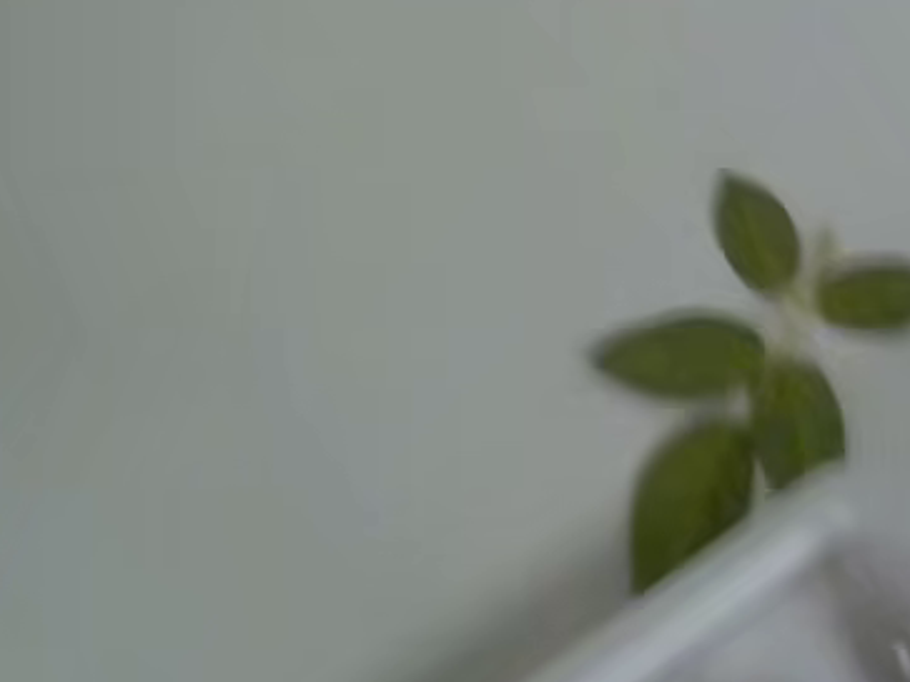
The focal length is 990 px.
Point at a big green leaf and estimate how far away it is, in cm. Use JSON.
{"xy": [753, 231], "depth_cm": 35.5}
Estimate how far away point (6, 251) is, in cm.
35.3
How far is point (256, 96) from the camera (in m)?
0.355
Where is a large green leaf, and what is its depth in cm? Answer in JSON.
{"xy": [871, 292], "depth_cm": 35.5}
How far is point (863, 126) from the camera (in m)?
0.356
